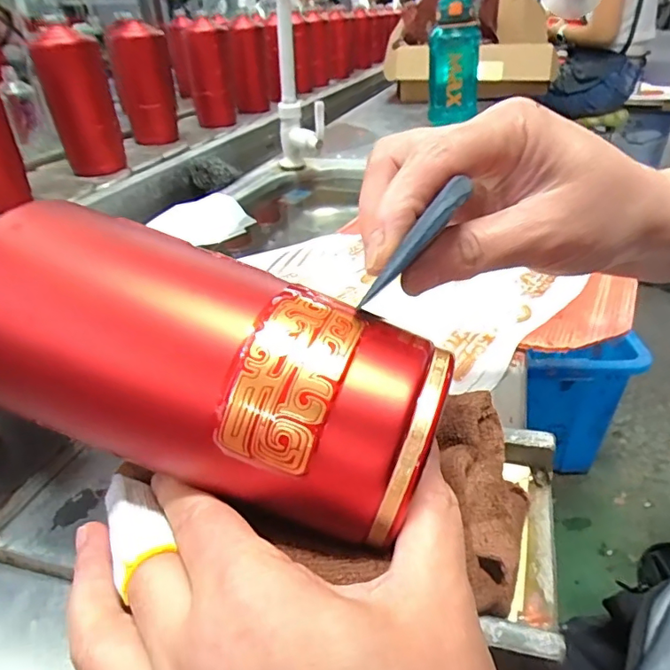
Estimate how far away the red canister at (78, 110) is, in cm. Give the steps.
Edges: (57, 24), (98, 175)
True size: about 21.2 cm
Apparent size = sqrt((98 - 57)^2 + (175 - 24)^2) = 156 px
Focal length: about 520 px
Distance from the camera = focal length * true size / apparent size = 520 * 21.2 / 156 = 70.7 cm
